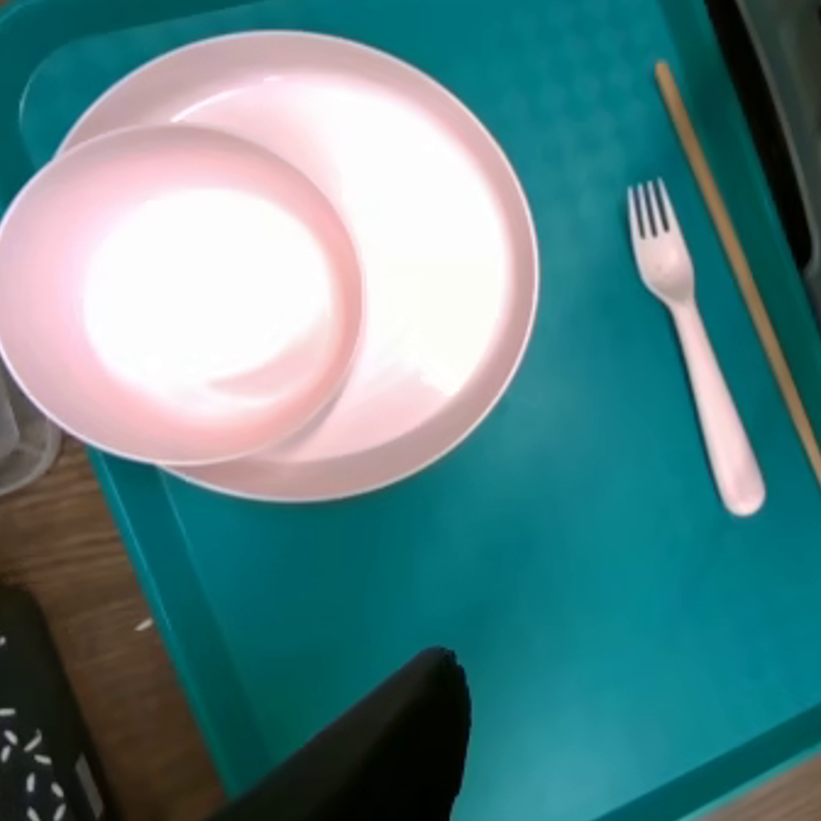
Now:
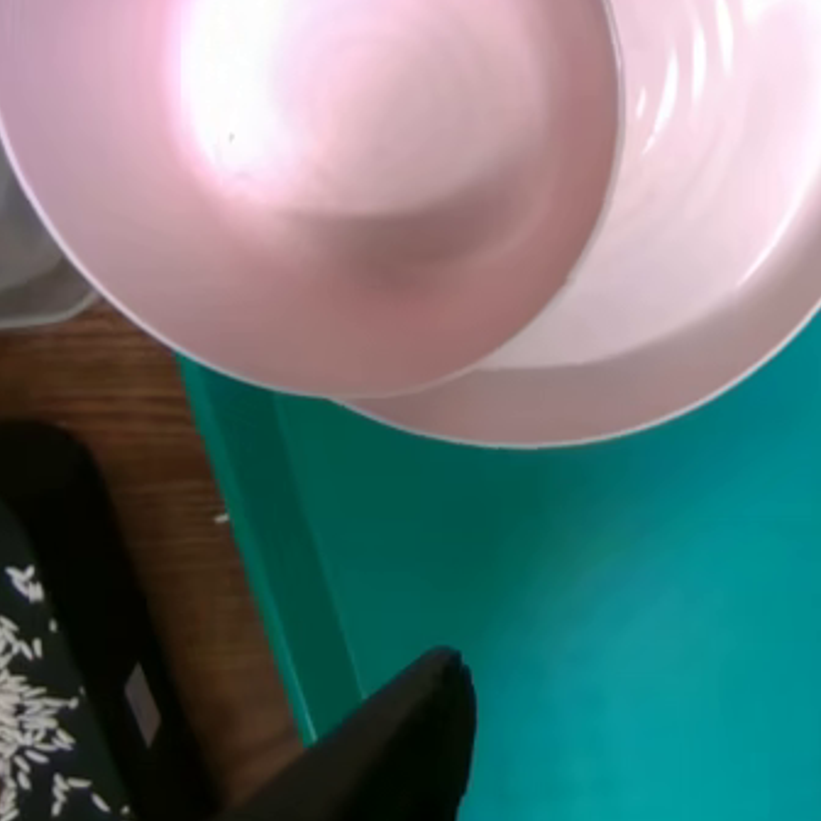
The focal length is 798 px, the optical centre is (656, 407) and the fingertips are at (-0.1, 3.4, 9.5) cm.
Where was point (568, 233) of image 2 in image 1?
[351, 349]
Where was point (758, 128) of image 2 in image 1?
[459, 282]
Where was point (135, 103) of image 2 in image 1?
[71, 335]
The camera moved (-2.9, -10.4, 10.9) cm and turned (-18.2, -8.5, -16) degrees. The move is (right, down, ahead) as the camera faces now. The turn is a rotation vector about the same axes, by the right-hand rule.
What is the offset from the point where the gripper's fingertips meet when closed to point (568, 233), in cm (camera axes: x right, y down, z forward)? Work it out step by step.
In image 1: (351, 349)
Lens distortion: small
Without the rotation = (351, 349) rotated by (18.2, 8.5, 16) degrees = (523, 18)
Shift in y = 18 - 233 = -215 px
Pixels from centre = 18 - 407 = -389 px
Depth = (focal length × move down - pixels from centre × move ahead) / shift = (798 × (-10.4) - (-389) × 10.9) / (-215) = (-8299.2 - (-4240.1)) / (-215) = -4059.1 / (-215) = 18.9 cm
Right of the camera = (x - centre x) × depth / focal length = (568 - 656) × 18.9 / 798 = -2.1 cm
Down from the camera = (y - centre y) × depth / focal length = (233 - 407) × 18.9 / 798 = -4.1 cm
From the fingertips = (right, down, depth) - fingertips = (-2.1, -4.1, 18.9) - (-0.1, 3.4, 9.5) = (-2.0, -7.5, 9.4) cm
If I closed now, would that point be between the fingertips? no
